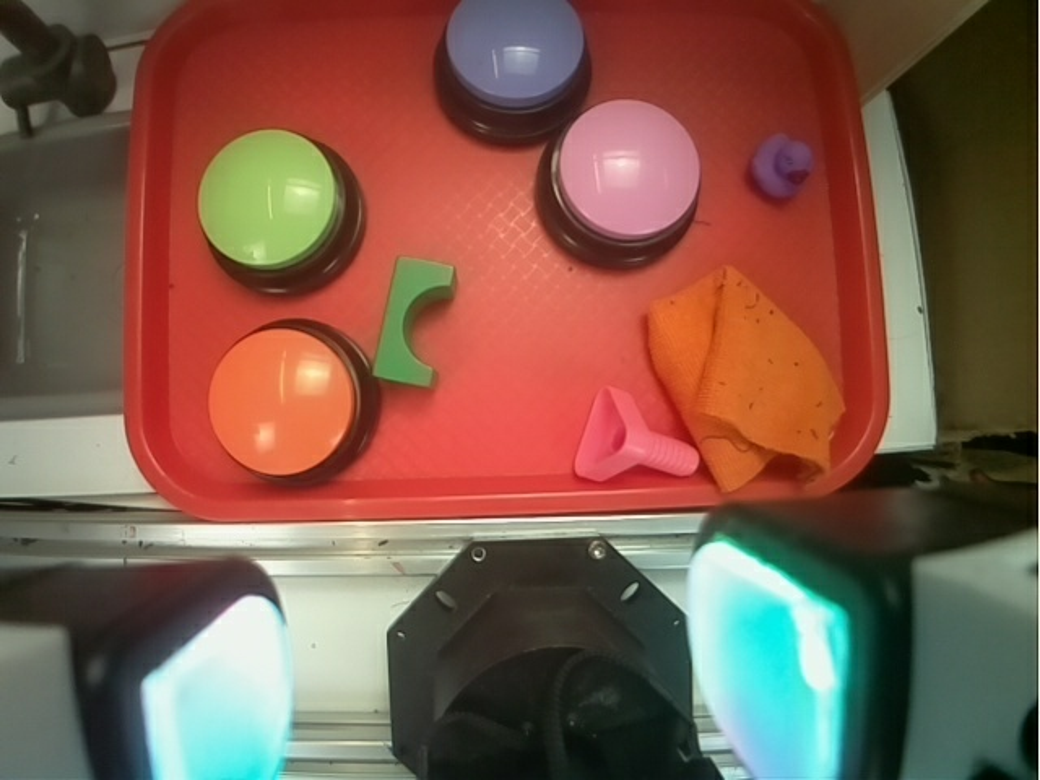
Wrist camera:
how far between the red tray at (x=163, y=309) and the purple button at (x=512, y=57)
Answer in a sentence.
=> The real-world distance between the red tray and the purple button at (x=512, y=57) is approximately 23.4 cm.
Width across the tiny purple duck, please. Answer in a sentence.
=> The real-world width of the tiny purple duck is close to 3.0 cm.
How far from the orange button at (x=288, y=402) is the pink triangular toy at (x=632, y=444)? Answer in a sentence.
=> The real-world distance between the pink triangular toy and the orange button at (x=288, y=402) is approximately 16.5 cm.
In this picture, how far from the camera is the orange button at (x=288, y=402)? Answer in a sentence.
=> In camera coordinates, the orange button at (x=288, y=402) has a depth of 24.9 cm.
